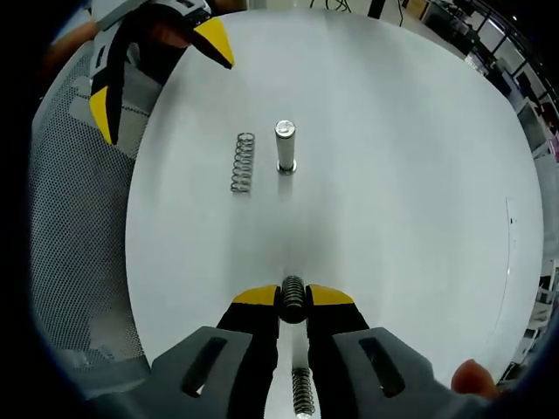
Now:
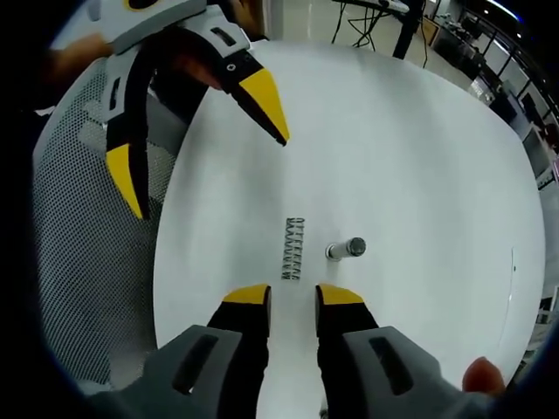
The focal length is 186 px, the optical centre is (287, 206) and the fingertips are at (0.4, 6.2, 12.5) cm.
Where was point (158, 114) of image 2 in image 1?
[135, 80]
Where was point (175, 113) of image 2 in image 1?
[151, 77]
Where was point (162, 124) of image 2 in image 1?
[139, 88]
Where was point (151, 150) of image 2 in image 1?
[128, 113]
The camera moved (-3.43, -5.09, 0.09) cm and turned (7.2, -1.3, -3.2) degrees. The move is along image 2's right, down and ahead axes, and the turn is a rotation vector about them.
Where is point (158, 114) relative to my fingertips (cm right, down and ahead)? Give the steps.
In image 1: (135, 80)
Lens distortion: too large to triangulate
Depth ≈ 17.3 cm
Right of the camera ≈ -16.5 cm
Down from the camera ≈ -11.7 cm
Offset = (right, down, depth) − fingertips = (-16.5, -11.7, 17.3) − (0.4, 6.2, 12.5) = (-16.9, -17.9, 4.8) cm
If I closed now, would that point be between the fingertips? no
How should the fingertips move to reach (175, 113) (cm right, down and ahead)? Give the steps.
In image 1: (151, 77)
Lens distortion: too large to triangulate
Depth ≈ 19.5 cm
Right of the camera ≈ -15.1 cm
Down from the camera ≈ -12.5 cm
Offset = (right, down, depth) − fingertips = (-15.1, -12.5, 19.5) − (0.4, 6.2, 12.5) = (-15.5, -18.7, 7.0) cm
If I closed now, would that point be between the fingertips? no
